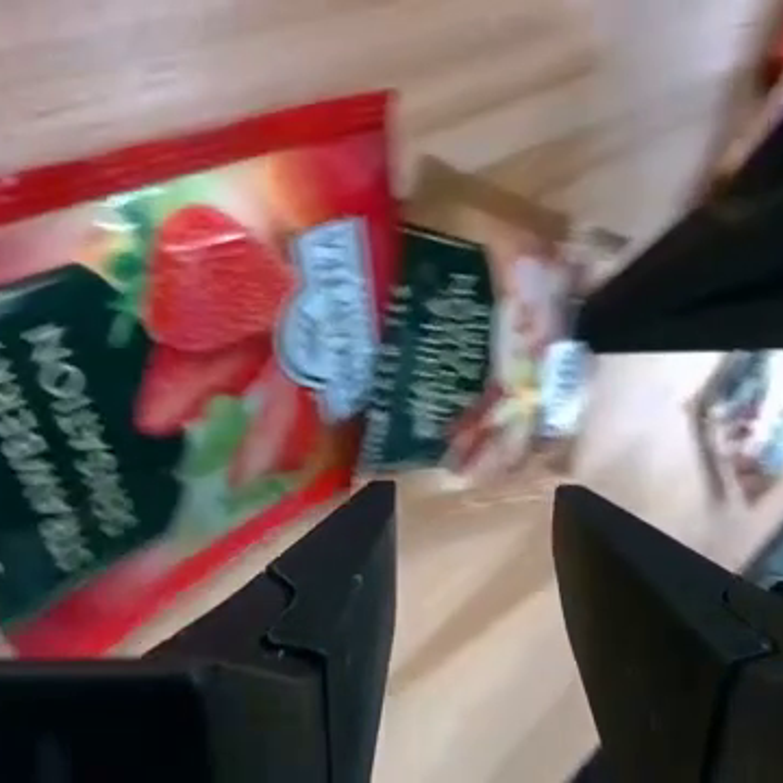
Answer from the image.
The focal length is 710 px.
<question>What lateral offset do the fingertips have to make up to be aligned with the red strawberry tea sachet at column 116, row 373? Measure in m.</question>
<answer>Left by 0.051 metres</answer>
